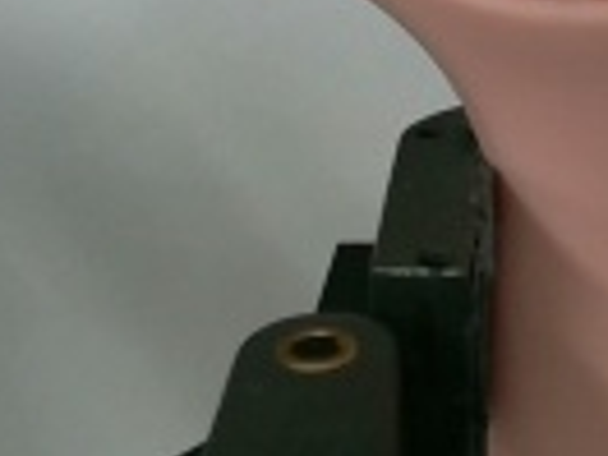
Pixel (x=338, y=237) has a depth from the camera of 22.1 centimetres.
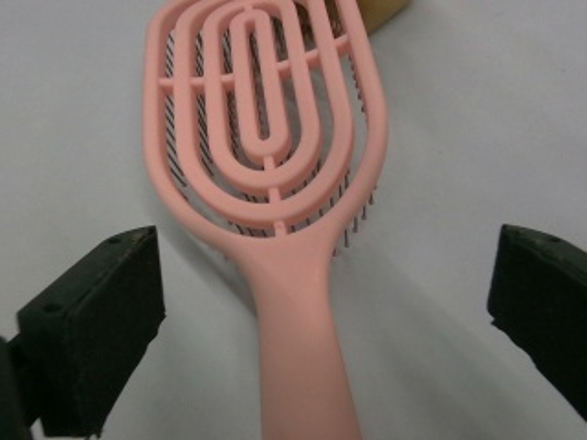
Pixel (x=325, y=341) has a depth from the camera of 9.5 centimetres.
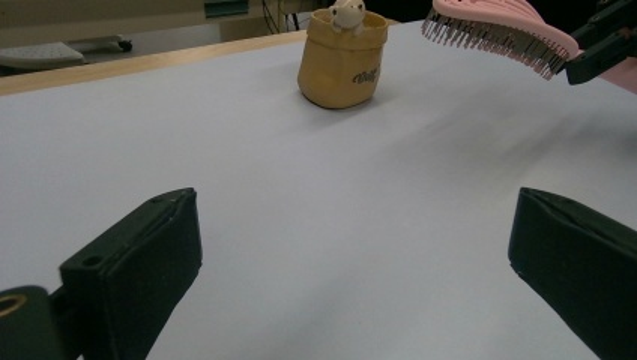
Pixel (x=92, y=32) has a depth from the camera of 116.4 centimetres.
